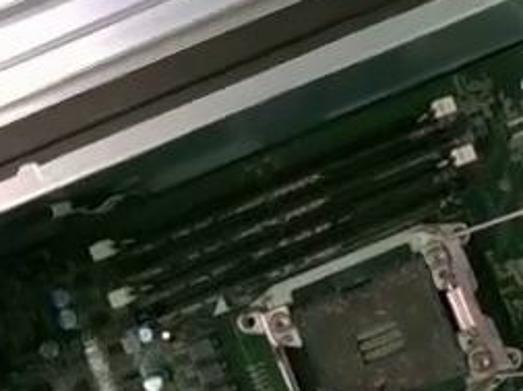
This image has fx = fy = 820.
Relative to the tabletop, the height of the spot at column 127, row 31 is 0 mm.
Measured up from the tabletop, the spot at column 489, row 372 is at 23 mm.
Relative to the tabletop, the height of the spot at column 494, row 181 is 18 mm.
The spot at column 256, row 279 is 19 mm above the tabletop.
